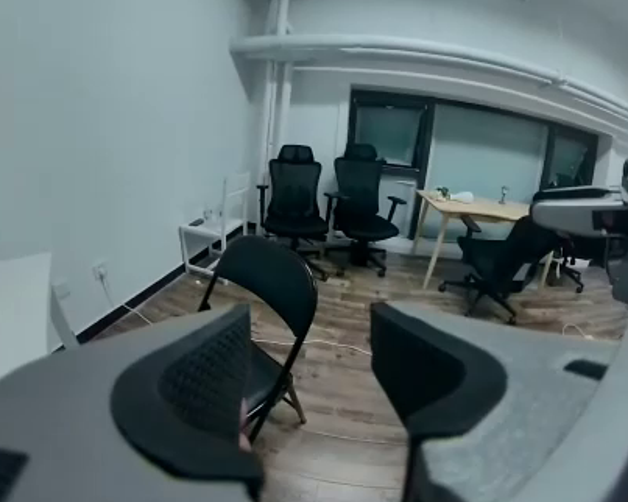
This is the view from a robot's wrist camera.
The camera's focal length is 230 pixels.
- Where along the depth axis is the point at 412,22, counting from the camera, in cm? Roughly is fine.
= 158
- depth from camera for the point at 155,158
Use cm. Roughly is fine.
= 131
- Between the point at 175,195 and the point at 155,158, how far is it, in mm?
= 358
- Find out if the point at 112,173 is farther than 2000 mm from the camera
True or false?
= False
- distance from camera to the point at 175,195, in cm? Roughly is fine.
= 161
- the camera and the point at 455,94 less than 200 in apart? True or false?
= True
